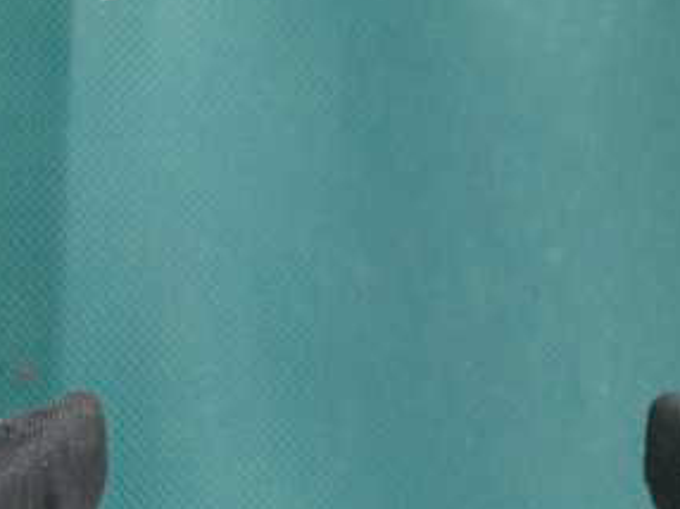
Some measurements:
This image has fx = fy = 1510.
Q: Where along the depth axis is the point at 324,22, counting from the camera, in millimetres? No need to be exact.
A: 259 mm
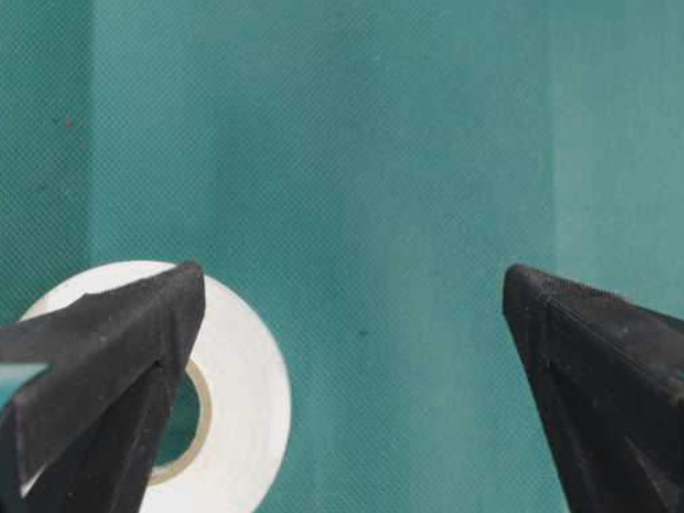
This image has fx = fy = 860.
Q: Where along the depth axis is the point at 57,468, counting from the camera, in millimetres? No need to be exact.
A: 129 mm
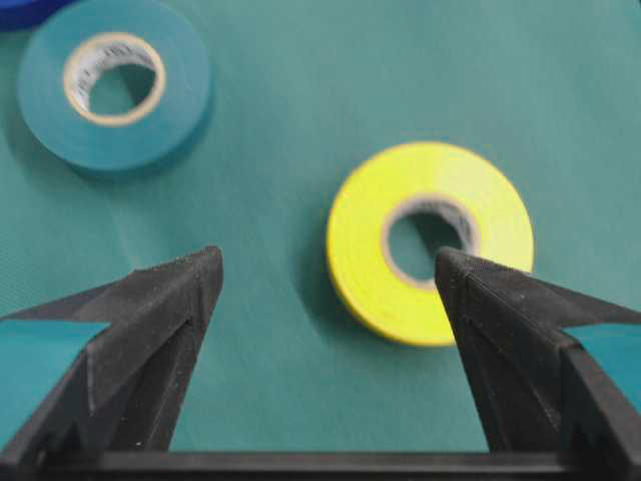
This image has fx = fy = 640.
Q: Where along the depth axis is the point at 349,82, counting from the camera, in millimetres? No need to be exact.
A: 262 mm
